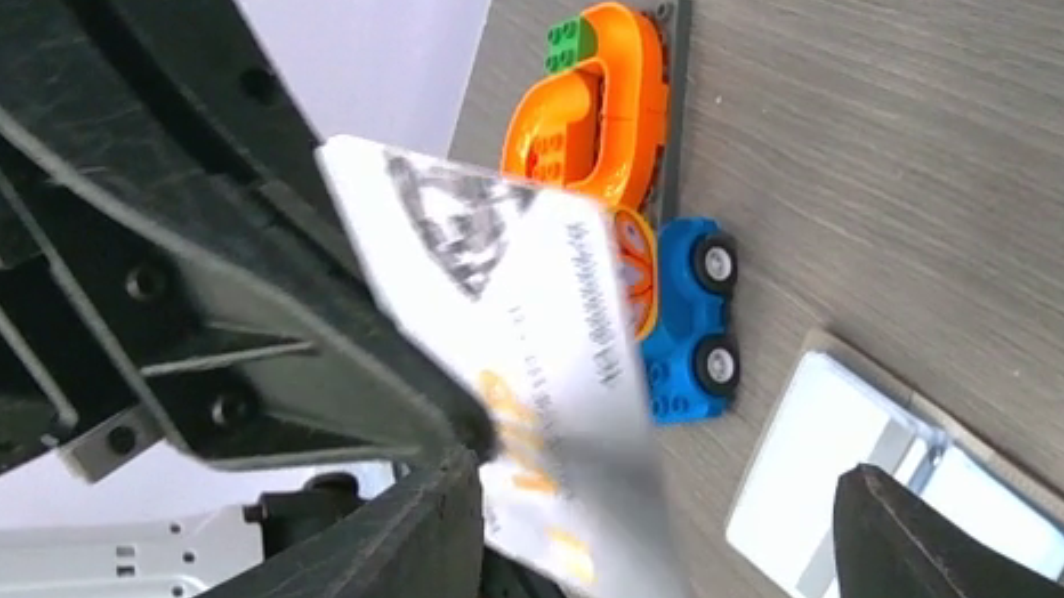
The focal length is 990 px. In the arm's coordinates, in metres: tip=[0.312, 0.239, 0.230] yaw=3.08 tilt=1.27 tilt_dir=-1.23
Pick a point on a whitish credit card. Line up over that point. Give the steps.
Whitish credit card: at (487, 249)
Spot straight below the gripper: (656, 473)
Offset right in the image ~ 0.004 m
Offset up in the image ~ 0.028 m
Image right, in the arm's axes = (cos(yaw), sin(yaw)) = (cos(3.08), sin(3.08)) = (-0.998, 0.062)
Image up, in the arm's axes = (-sin(yaw), cos(yaw)) = (-0.062, -0.998)
Move = offset right * image right + offset up * image up = 0.004 * (-0.998, 0.062) + 0.028 * (-0.062, -0.998) = (-0.006, -0.028) m
Target = tip + move = (0.312, 0.239) + (-0.006, -0.028) = (0.306, 0.211) m
Length of the move = sqrt((-0.006)**2 + (-0.028)**2) = 0.029 m
Already lined up (within 0.02 m)? 0.029 >= 0.02, so no
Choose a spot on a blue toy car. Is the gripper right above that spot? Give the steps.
Blue toy car: at (688, 348)
Spot straight below the gripper: (656, 473)
Offset right in the image ~ -0.223 m, ignoring height (the point only appears right of the landing spot because of the viewpoint)
Offset up in the image ~ 0.081 m
Image right, in the arm's axes = (cos(yaw), sin(yaw)) = (cos(3.08), sin(3.08)) = (-0.998, 0.062)
Image up, in the arm's axes = (-sin(yaw), cos(yaw)) = (-0.062, -0.998)
Move = offset right * image right + offset up * image up = -0.223 * (-0.998, 0.062) + 0.081 * (-0.062, -0.998) = (0.218, -0.095) m
Target = tip + move = (0.312, 0.239) + (0.218, -0.095) = (0.530, 0.144) m
Length of the move = sqrt(0.218**2 + (-0.095)**2) = 0.238 m
Lined up (within 0.02 m)? 0.238 >= 0.02, so no
